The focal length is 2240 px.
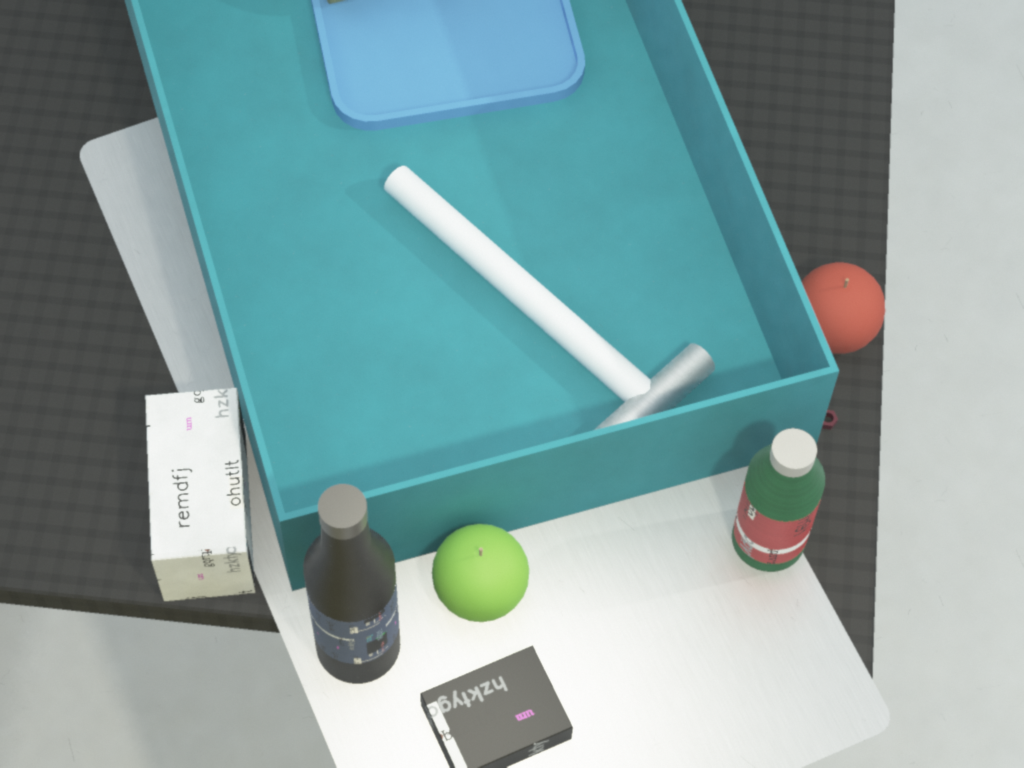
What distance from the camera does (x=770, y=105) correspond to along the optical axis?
5.924ft

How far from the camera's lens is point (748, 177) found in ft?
5.36

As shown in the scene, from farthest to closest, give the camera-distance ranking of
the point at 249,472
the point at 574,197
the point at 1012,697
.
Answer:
the point at 1012,697
the point at 574,197
the point at 249,472

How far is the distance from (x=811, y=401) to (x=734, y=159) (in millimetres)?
197

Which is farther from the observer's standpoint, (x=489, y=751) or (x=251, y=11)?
(x=251, y=11)

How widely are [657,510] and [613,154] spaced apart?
0.31 meters

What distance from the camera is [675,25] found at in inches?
67.67

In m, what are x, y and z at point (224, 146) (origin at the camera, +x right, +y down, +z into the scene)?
(-0.228, -0.188, 1.774)

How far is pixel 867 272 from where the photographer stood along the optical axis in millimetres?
1673

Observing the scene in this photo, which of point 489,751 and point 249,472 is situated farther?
point 249,472

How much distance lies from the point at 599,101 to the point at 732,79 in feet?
0.37

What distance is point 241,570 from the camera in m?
1.56

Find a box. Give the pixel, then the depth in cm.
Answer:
(199, 494), 155.3 cm

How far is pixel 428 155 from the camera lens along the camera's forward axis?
1.77m

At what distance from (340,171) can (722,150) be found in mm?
305

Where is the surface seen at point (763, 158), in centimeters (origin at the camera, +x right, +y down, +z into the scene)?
(20.0, -17.9, 178.1)

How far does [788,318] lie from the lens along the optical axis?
5.332 ft

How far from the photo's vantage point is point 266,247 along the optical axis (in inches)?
68.12
